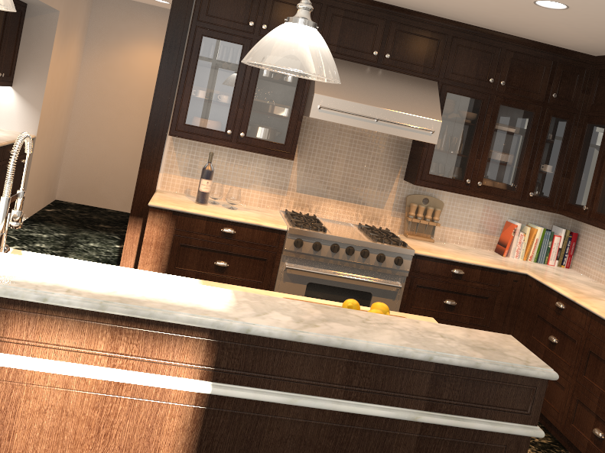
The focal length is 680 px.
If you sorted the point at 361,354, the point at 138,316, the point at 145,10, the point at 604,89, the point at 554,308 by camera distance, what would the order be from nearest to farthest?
the point at 138,316, the point at 361,354, the point at 554,308, the point at 604,89, the point at 145,10

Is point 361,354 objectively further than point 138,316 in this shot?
Yes

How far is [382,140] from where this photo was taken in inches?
206

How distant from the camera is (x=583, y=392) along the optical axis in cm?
409

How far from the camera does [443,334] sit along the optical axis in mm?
2206

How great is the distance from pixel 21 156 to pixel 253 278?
3.13 metres

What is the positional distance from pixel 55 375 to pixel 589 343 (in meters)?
3.28

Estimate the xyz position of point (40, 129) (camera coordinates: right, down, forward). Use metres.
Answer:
(-2.66, -0.99, 6.92)

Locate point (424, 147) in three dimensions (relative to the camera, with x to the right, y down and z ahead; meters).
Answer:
(0.91, -0.59, 4.99)

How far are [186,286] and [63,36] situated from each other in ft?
18.7

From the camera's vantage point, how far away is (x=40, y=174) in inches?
289

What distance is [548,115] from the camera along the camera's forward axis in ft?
16.6

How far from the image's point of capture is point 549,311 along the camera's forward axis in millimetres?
4596

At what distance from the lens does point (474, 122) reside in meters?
5.01

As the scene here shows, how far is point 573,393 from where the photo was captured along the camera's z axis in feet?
13.8

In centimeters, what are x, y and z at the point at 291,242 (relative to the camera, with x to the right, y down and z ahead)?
(-7, 11, 463)

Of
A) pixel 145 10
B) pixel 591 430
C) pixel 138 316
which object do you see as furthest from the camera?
pixel 145 10

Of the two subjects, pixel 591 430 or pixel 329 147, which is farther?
pixel 329 147

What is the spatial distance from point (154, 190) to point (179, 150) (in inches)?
13.8

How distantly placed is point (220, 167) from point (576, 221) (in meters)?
2.93

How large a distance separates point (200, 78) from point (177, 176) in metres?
0.81

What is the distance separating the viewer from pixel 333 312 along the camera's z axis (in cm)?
219

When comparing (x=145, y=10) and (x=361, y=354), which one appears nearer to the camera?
(x=361, y=354)
